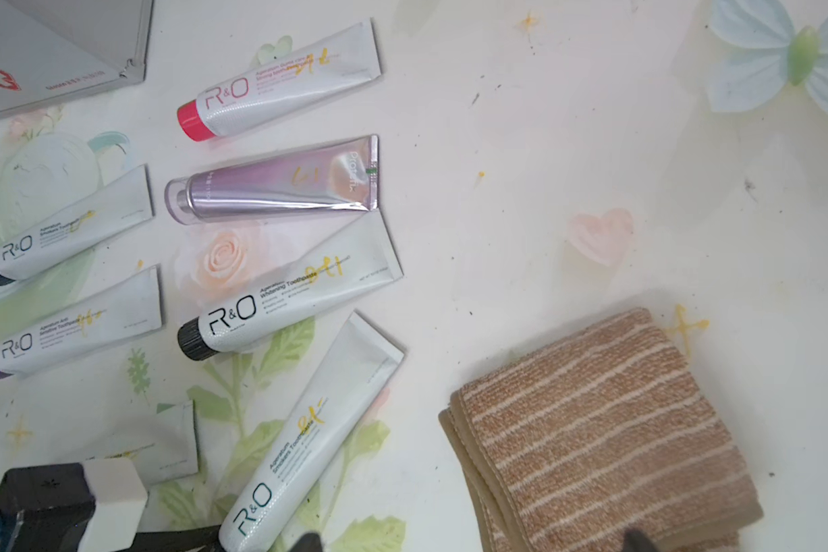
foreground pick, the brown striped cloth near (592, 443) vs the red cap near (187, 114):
the brown striped cloth
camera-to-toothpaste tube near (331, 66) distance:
13.6 inches
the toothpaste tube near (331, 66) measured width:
1.5 inches
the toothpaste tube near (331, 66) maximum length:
6.7 inches
